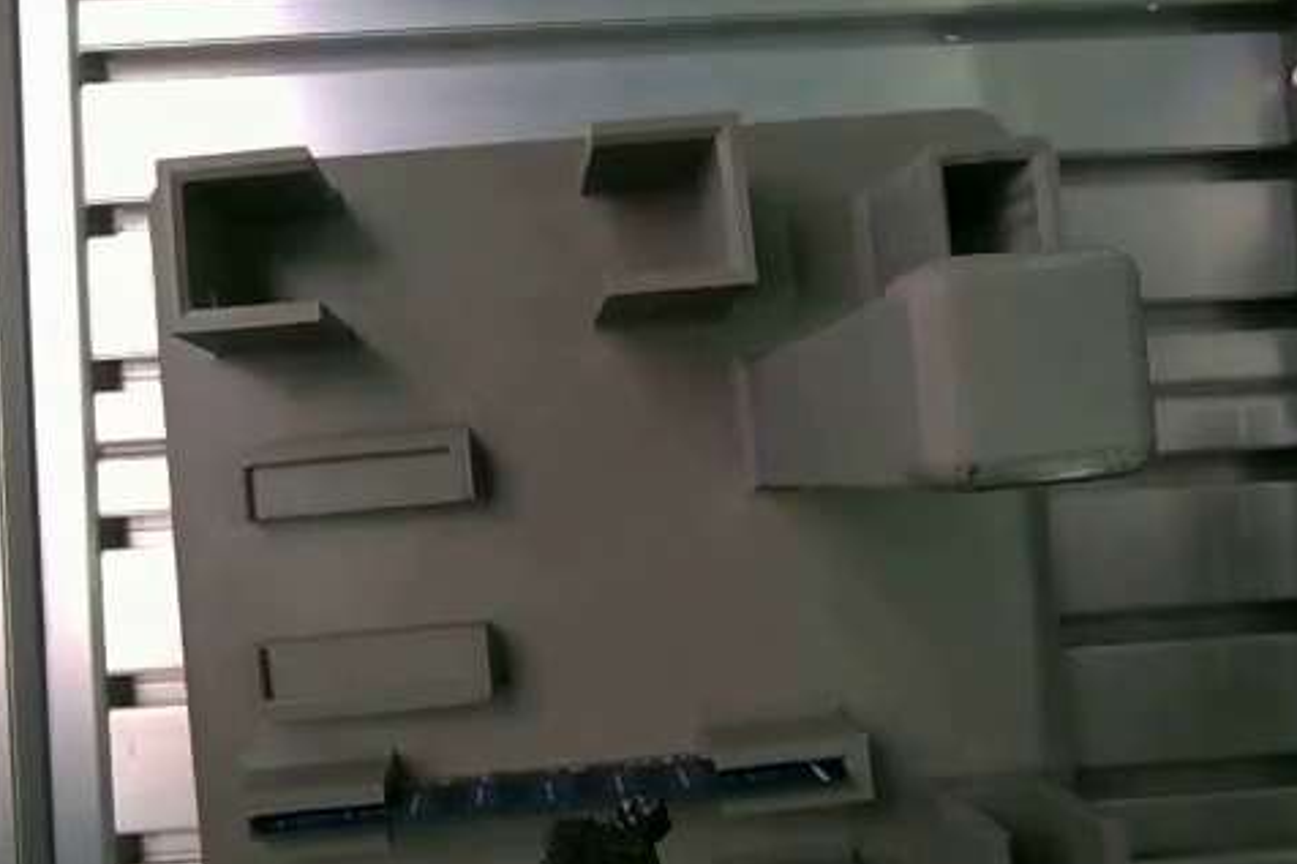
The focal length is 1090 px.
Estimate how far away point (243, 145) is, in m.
0.274
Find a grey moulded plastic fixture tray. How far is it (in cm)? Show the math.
Location: (527, 412)
Edges: (178, 561), (1041, 531)
Span in the image = sqrt((1041 - 178)^2 + (561 - 531)^2) = 864 px
Actual span: about 21.6 cm
Distance = focal length * actual span / span in the image = 1090 * 21.6 / 864 = 27.2 cm
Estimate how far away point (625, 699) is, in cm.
26.6
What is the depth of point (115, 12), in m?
0.276
